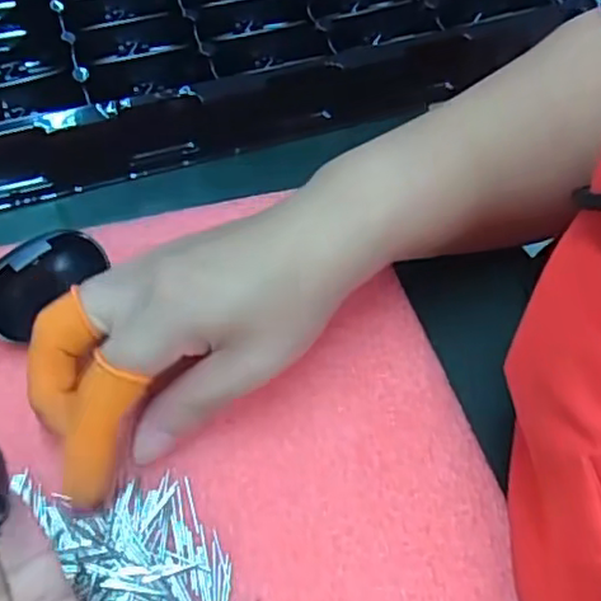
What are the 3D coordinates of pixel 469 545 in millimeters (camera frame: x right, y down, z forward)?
(63, 92, 291)

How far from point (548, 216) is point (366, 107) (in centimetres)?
13.2

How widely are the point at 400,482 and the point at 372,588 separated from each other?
0.137 ft

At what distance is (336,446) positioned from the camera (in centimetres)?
30.6

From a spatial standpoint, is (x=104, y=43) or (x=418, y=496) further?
(x=104, y=43)

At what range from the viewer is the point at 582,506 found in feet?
0.702

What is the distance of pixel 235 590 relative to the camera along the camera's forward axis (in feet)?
0.893

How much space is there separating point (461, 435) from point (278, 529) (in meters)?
0.086

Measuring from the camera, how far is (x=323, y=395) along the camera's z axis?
12.47 inches

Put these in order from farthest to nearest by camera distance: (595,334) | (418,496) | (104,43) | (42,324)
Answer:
(104,43)
(418,496)
(42,324)
(595,334)

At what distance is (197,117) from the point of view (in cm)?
37.0

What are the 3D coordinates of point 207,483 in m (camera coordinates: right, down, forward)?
(-0.037, 0.071, 0.291)

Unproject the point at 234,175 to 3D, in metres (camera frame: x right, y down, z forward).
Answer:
(-0.038, -0.072, 0.405)

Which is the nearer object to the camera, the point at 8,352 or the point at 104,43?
the point at 8,352

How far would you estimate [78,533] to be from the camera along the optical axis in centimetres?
27.4

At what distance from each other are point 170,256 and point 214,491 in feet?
0.308

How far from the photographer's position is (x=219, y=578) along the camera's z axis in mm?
272

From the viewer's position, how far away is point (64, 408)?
10.79 inches

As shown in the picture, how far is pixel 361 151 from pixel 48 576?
0.208 meters

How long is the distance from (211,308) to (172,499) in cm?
7.8

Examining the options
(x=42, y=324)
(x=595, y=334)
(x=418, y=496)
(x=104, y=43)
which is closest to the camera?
(x=595, y=334)

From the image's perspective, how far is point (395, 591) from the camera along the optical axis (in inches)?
10.99
